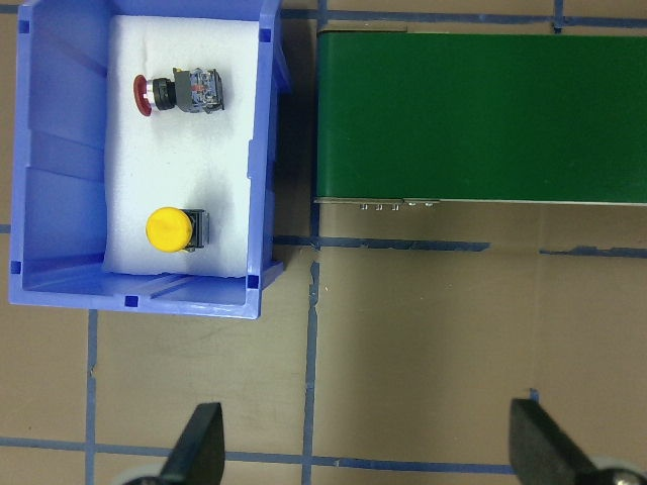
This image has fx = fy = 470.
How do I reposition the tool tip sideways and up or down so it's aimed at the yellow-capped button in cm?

left 14.5, then up 4.5

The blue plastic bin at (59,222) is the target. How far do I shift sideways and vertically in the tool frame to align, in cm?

left 24.7, then up 4.8

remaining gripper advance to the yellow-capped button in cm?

23.5

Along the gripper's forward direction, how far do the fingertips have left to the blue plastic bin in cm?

25.3

